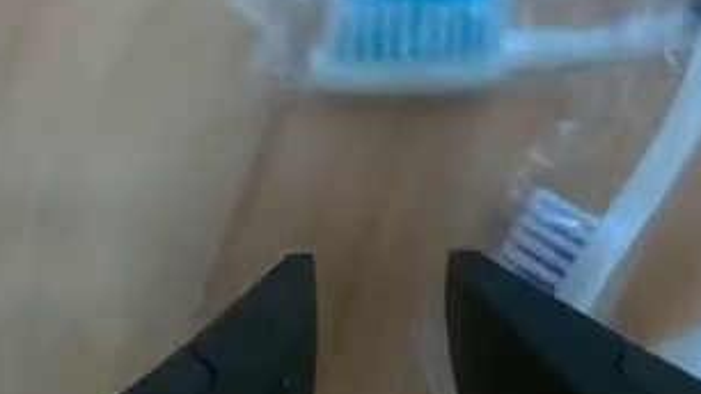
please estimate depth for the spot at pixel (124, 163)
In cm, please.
Approximately 11.5 centimeters
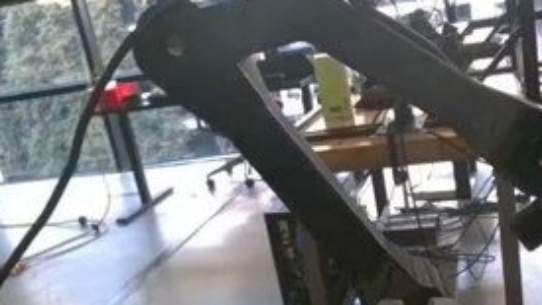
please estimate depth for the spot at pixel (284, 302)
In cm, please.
Approximately 261.2 centimeters
